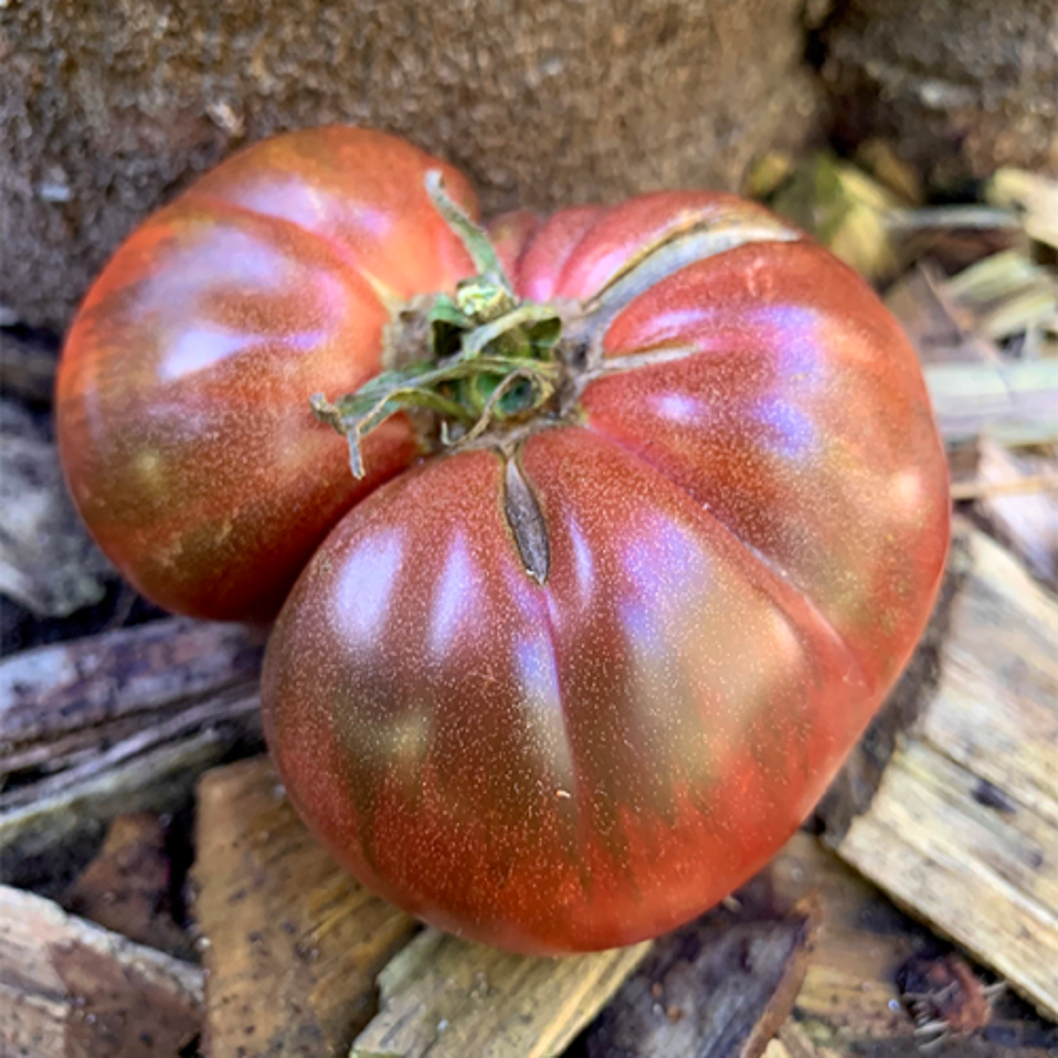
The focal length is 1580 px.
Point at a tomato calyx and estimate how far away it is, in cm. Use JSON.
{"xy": [462, 356], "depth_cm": 16.1}
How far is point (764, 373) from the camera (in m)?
0.165
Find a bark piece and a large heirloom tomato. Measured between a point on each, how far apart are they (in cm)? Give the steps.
Bark piece: at (132, 885), depth ≈ 18.7 cm
Large heirloom tomato: at (517, 517), depth ≈ 16.1 cm
Difference in the image plane ≈ 6.3 cm
Depth difference = 18.7 − 16.1 = 2.6 cm
Straight-line distance = √(difference in the image plane² + depth difference²) = √(6.3² + 2.6²) = 6.8 cm
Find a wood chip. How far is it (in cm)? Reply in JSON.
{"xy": [847, 949], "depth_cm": 18.9}
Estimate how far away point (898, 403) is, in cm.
17.1
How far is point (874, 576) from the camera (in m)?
0.166
